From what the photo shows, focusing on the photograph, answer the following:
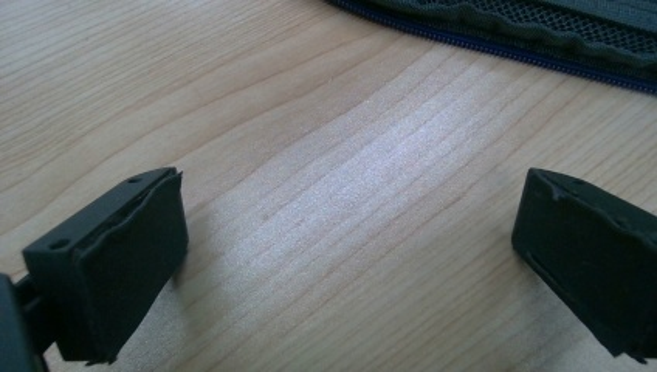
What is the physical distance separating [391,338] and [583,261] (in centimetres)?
4.8

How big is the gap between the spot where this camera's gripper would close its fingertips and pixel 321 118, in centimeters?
2.8

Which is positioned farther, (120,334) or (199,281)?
(199,281)

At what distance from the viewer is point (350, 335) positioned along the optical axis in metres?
0.089

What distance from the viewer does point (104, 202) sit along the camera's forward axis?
0.219 ft

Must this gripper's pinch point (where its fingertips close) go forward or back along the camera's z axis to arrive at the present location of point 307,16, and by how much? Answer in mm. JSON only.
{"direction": "forward", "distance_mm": 20}

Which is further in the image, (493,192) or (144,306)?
(493,192)

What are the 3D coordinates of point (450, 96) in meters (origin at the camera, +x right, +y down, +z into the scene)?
(0.043, -0.032, 0.118)

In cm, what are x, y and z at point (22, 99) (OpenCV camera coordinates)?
(-10.6, -3.0, 11.5)

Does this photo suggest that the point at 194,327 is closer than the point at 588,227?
No

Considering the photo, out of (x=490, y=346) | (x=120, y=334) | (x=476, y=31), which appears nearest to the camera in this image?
(x=120, y=334)

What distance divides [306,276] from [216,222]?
0.031 meters

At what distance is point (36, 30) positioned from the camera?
12.7 cm

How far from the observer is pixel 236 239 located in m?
0.098

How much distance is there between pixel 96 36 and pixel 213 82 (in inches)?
2.04

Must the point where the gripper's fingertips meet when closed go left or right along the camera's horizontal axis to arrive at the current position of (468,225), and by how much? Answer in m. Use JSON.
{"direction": "right", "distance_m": 0.032}

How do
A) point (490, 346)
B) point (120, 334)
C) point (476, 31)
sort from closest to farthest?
point (120, 334) < point (490, 346) < point (476, 31)

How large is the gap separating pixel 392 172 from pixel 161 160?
7.4 centimetres

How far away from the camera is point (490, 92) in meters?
0.119

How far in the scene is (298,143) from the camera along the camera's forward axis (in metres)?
0.111

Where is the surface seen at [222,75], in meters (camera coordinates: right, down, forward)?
(-0.038, -0.040, 0.121)

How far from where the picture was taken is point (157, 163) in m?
0.107

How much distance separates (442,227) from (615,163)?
64mm

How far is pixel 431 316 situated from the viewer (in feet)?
0.299

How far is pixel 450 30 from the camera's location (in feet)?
0.408

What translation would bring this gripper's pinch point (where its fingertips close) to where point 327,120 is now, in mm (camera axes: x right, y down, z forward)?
(-10, -24, 3)
